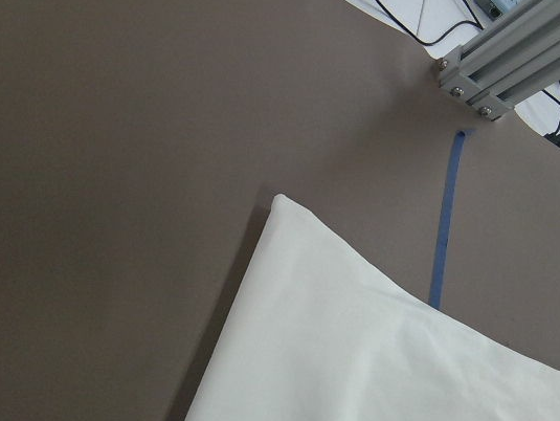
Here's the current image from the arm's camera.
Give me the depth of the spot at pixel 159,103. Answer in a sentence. It's about 295mm away.
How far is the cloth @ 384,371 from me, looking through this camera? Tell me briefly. About 306mm from the camera.
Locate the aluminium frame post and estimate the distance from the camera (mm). 511,56, 369mm
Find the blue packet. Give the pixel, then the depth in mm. There isn't a blue packet in this view.
